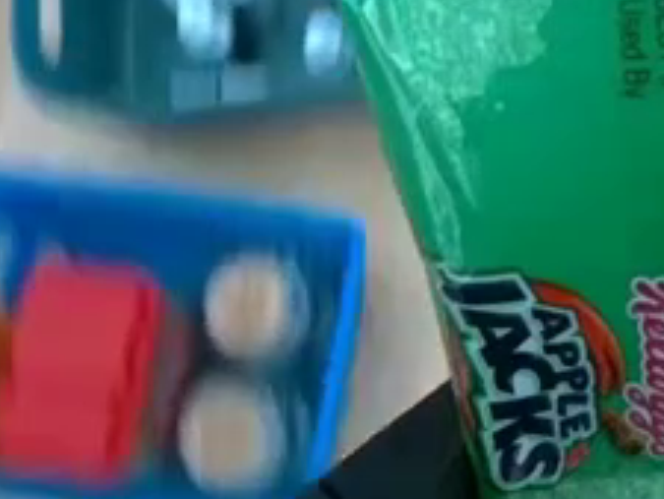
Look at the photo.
is the point at x=311, y=305 nearer to camera compared to the point at x=514, y=169
(Y/N)
N

Please tell me the depth of the point at x=494, y=140 as seen from the camera. Give it in mm.
~71 mm

How much further away from here is the point at x=320, y=137 than the point at x=450, y=166, in mm?
~335 mm

Judge whether the point at x=95, y=349 lies more than 610 mm away from the camera. (Y/N)
N

Range to the point at x=104, y=485, in mm?
~327 mm

What's the length of the vector from the point at x=104, y=485 to the point at x=514, y=169, in mm?
~281 mm

